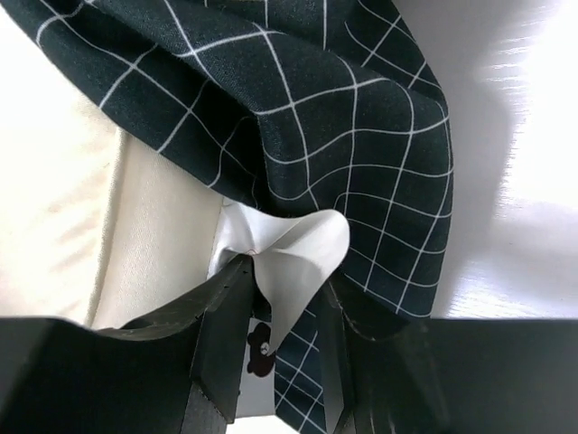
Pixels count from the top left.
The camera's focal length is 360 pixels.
(1) the depth at the spot at (336, 83)?
Solution: 0.101 m
(2) Which of the two, the spot at (361, 387) or the spot at (158, 86), is further from the camera?
Solution: the spot at (158, 86)
(3) Tell me the distance between the camera and the spot at (260, 271).
Solution: 0.141 m
